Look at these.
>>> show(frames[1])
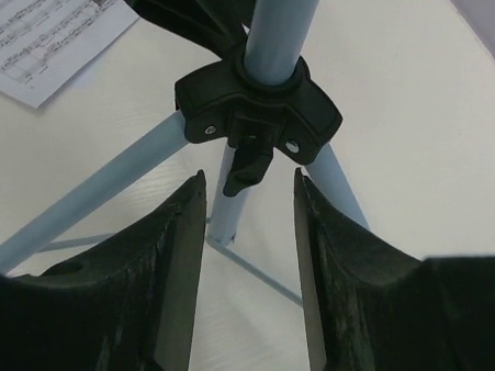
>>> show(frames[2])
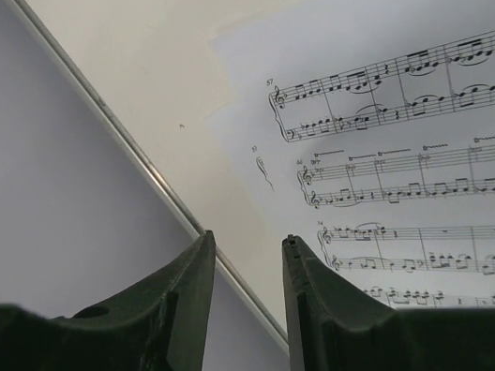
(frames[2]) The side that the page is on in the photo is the right.
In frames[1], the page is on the left.
